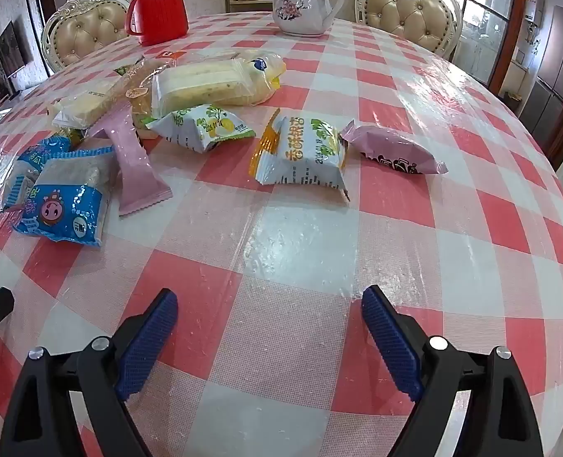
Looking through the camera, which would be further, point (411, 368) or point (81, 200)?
point (81, 200)

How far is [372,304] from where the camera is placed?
0.338 ft

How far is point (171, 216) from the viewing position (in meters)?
0.147

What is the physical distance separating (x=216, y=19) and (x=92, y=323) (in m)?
0.903

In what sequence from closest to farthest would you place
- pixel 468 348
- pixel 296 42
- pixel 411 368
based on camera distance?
pixel 411 368 < pixel 468 348 < pixel 296 42

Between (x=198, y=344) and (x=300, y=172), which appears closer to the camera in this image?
(x=198, y=344)

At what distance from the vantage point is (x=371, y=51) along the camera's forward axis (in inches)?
15.19

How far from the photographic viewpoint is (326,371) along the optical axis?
10.0 centimetres

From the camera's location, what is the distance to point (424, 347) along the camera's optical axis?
0.068 m

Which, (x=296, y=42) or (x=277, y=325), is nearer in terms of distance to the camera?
(x=277, y=325)

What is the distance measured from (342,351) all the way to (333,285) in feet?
0.110

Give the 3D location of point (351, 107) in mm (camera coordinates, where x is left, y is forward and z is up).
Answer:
(-72, 231, 122)

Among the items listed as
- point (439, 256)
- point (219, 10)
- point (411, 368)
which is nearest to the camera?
point (411, 368)

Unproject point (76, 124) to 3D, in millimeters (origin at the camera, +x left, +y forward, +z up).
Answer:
(181, 158, 92)

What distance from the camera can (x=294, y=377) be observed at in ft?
0.324

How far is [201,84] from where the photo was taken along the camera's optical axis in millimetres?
161

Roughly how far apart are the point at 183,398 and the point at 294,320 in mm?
65

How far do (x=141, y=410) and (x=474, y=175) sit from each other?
293mm

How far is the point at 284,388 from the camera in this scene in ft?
0.314

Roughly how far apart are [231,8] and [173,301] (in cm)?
135.5

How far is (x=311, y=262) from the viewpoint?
13.2 centimetres

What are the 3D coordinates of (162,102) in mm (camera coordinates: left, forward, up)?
(84, 153, 90)

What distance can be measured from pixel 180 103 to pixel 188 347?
159mm
